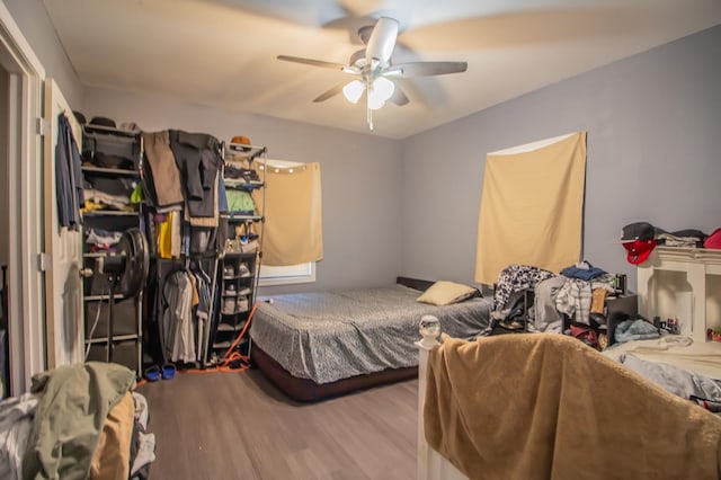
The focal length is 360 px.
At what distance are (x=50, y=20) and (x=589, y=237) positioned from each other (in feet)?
13.2

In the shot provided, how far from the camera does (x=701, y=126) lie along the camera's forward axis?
7.51ft

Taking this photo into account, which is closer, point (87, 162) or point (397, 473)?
point (397, 473)

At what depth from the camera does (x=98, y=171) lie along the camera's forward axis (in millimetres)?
2965

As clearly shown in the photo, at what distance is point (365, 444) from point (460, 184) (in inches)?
113

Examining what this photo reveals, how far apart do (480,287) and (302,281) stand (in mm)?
2032

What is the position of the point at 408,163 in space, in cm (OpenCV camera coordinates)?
(65, -104, 486)

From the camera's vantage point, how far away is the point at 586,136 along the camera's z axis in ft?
9.53

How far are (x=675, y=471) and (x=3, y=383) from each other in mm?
2522

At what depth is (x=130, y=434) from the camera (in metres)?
1.32

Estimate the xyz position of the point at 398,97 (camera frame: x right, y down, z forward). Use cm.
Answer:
(29, -109, 273)

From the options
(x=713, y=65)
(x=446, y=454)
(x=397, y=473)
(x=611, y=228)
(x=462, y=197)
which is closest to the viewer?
(x=446, y=454)

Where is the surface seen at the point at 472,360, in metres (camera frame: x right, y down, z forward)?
(0.35, 0.37, 1.11)

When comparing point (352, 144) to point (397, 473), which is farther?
point (352, 144)

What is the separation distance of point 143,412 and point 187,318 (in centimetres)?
168

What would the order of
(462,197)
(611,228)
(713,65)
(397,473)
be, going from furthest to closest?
(462,197), (611,228), (713,65), (397,473)

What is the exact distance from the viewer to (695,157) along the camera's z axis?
7.59ft

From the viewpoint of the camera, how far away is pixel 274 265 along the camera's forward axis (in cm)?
400

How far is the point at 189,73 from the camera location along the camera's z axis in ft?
9.65

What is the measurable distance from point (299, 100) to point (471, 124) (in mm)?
1857

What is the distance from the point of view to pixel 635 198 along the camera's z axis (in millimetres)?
2613

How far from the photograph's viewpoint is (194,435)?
224 cm
